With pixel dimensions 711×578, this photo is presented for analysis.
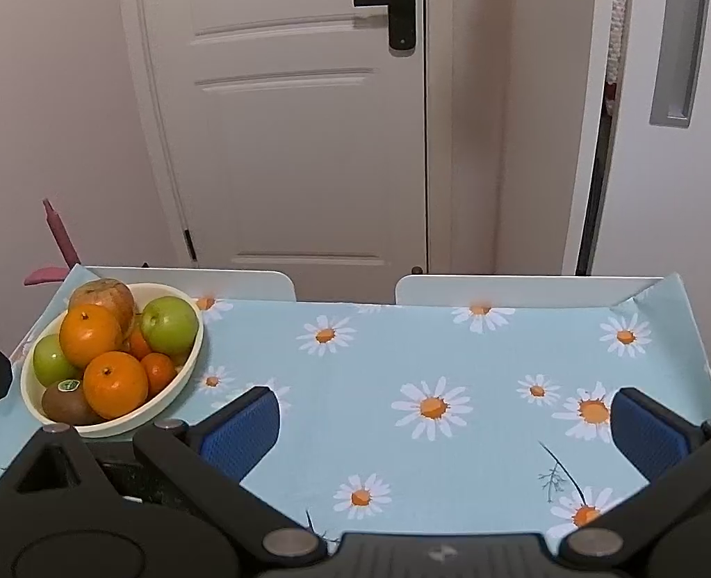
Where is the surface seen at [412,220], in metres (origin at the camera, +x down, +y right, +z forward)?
(-0.194, 0.161, 1.463)

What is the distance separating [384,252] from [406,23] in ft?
2.219

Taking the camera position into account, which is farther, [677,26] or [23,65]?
[23,65]

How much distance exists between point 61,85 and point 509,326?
1.143 meters

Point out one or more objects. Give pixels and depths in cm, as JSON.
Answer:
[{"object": "bowl", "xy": [184, 374], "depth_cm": 42.4}]

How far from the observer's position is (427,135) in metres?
1.295

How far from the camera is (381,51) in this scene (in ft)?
3.878

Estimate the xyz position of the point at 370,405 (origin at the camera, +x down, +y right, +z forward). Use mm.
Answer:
(97, 11, 425)

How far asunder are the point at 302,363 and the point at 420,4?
982 mm

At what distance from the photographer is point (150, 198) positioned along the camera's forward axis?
4.888 ft

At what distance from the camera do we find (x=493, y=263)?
151.6 centimetres

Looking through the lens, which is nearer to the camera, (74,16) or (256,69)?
(74,16)

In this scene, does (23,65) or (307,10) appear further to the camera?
(307,10)

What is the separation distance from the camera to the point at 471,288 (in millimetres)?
496

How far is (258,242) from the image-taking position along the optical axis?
1602mm

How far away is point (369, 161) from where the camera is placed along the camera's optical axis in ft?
4.504

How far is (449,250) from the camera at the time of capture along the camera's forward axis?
59.40 inches

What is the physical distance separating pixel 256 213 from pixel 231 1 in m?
0.629
